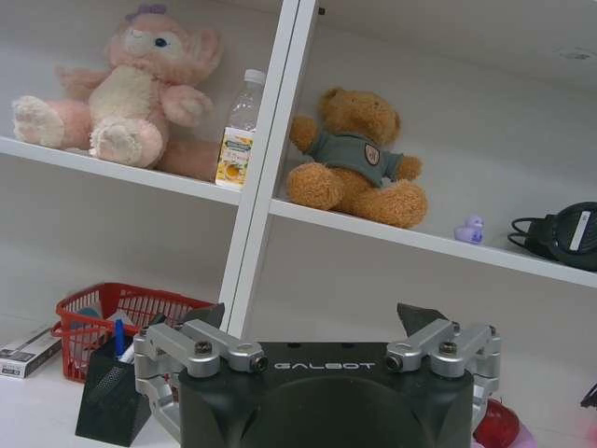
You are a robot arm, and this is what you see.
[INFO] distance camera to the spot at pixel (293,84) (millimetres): 449
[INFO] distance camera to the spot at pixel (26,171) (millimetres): 690
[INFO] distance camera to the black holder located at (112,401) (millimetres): 454
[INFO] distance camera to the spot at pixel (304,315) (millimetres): 722
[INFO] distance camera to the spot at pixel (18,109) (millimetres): 480
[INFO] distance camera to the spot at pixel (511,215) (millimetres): 708
